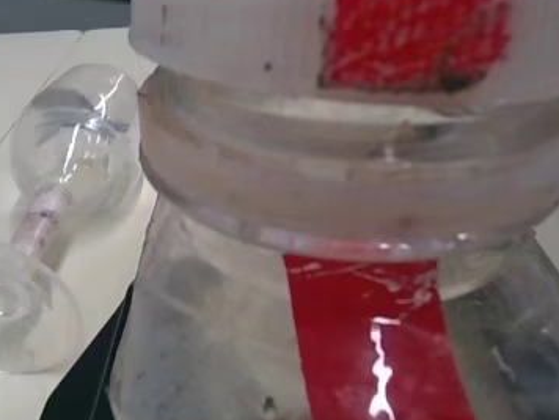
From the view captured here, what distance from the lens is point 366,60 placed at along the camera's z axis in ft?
0.217

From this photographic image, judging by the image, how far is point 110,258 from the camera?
0.301 metres

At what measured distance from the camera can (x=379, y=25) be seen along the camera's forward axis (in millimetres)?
65

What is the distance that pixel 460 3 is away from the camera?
0.064 meters

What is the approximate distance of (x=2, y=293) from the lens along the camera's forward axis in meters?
0.244

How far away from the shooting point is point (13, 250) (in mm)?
234

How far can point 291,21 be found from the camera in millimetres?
65

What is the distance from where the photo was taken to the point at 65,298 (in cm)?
24.5
